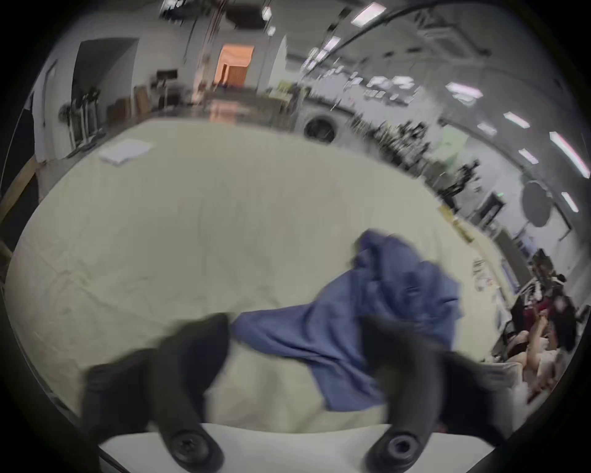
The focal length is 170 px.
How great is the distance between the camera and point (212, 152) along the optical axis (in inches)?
15.46

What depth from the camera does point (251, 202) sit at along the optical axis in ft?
1.029

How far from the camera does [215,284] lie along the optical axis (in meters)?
0.197

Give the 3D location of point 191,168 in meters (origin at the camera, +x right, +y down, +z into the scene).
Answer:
(-0.232, -0.153, 0.324)

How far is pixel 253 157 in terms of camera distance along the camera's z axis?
1.419 ft

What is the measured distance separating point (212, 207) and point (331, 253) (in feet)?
0.722

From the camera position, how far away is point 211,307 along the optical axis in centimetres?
17.8

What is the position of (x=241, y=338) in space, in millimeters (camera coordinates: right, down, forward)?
(-60, 112, 165)

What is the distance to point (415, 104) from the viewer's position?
4.295m

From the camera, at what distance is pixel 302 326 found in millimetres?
191

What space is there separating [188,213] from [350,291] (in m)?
0.285

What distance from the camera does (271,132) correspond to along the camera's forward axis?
2.067 ft

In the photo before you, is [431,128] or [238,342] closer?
[238,342]

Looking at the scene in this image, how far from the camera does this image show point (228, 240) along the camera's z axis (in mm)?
246

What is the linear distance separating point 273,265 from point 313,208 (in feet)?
0.558

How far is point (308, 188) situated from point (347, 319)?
0.303 m

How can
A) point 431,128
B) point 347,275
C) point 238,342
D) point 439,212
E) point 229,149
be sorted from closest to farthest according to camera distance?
point 238,342, point 347,275, point 229,149, point 439,212, point 431,128

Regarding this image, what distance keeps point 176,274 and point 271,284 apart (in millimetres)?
126

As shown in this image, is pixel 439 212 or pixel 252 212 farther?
pixel 439 212

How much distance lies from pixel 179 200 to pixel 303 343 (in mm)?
293

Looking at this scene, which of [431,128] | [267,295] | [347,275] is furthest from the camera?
[431,128]

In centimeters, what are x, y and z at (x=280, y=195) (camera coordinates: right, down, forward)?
(-3.2, -8.8, 35.7)

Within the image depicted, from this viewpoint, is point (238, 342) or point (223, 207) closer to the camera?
point (238, 342)
